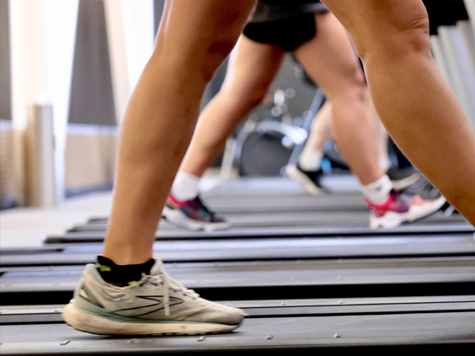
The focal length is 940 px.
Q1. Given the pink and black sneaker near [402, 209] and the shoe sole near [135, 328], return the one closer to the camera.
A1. The shoe sole

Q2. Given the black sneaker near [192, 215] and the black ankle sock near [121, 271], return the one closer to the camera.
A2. The black ankle sock

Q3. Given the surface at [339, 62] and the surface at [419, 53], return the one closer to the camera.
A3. The surface at [419, 53]

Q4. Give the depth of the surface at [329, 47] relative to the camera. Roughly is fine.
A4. 8 feet

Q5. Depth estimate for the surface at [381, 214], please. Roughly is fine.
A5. 9 feet

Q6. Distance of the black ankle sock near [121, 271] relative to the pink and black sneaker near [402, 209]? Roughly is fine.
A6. 4 feet

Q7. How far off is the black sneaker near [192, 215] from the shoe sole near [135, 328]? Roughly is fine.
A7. 4 feet

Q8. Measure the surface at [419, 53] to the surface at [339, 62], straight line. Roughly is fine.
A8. 4 feet

